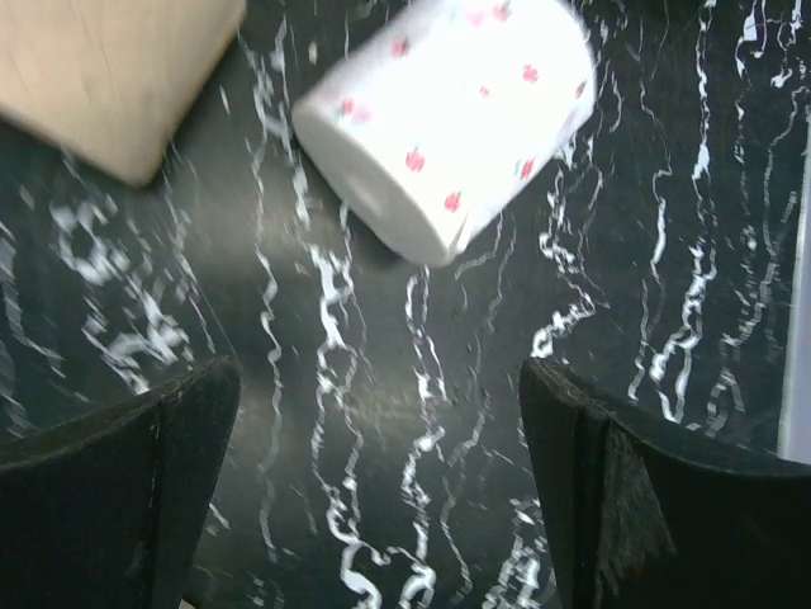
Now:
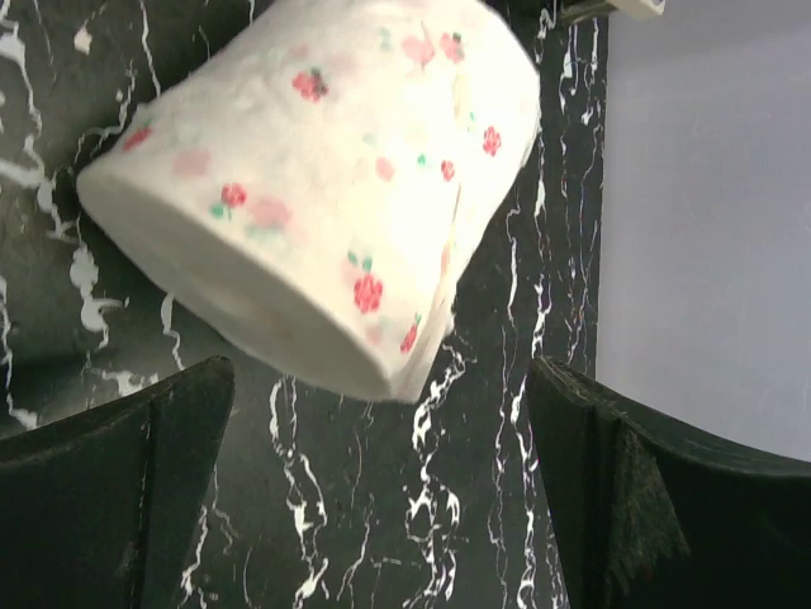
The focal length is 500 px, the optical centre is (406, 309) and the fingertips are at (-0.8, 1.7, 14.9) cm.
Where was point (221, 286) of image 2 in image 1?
[357, 180]
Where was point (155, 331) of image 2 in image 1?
[335, 226]
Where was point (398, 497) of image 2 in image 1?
[512, 403]
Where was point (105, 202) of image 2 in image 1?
[305, 130]
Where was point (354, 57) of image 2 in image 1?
[431, 25]
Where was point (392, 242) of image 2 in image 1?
[431, 132]
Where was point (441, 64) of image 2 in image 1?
[489, 24]
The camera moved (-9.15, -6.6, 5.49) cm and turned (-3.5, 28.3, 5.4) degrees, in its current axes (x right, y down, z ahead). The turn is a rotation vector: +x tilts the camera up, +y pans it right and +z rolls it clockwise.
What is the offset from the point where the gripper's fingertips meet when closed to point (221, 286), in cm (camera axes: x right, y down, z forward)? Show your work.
Match in image 1: (357, 180)
Lens distortion: small
Corrected for the turn = (357, 180) rotated by (3.5, -28.3, -5.4) degrees = (48, 135)
Shift in x = 48 − 221 = -173 px
Pixels from centre = 48 − 406 = -358 px
Depth = (focal length × move right − pixels from centre × move ahead) ÷ shift = (500 × (-9.15) − (-358) × 5.49) ÷ (-173) = (-4575 − (-1965.42)) ÷ (-173) = -2609.58 ÷ (-173) = 15.1 cm
Right of the camera = (x − centre x) × depth ÷ focal length = (221 − 406) × 15.1 ÷ 500 = -5.6 cm
Down from the camera = (y − centre y) × depth ÷ focal length = (286 − 309) × 15.1 ÷ 500 = -0.7 cm
Offset = (right, down, depth) − fingertips = (-5.6, -0.7, 15.1) − (-0.8, 1.7, 14.9) = (-4.8, -2.4, 0.2) cm
Would closing now pinch that exact spot? no
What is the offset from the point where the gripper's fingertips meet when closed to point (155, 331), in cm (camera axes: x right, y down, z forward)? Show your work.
Match in image 1: (335, 226)
Lens distortion: small
Corrected for the turn = (335, 226) rotated by (3.5, -28.3, -5.4) degrees = (22, 193)
Shift in y = 193 − 331 = -138 px
Pixels from centre = 193 − 309 = -116 px
Depth = (focal length × move down − pixels from centre × move ahead) ÷ shift = (500 × (-6.6) − (-116) × 5.49) ÷ (-138) = (-3300 − (-636.84)) ÷ (-138) = -2663.16 ÷ (-138) = 19.3 cm
Right of the camera = (x − centre x) × depth ÷ focal length = (155 − 406) × 19.3 ÷ 500 = -9.7 cm
Down from the camera = (y − centre y) × depth ÷ focal length = (331 − 309) × 19.3 ÷ 500 = 0.8 cm
Offset = (right, down, depth) − fingertips = (-9.7, 0.8, 19.3) − (-0.8, 1.7, 14.9) = (-8.9, -0.9, 4.4) cm
Would closing now pinch that exact spot? no
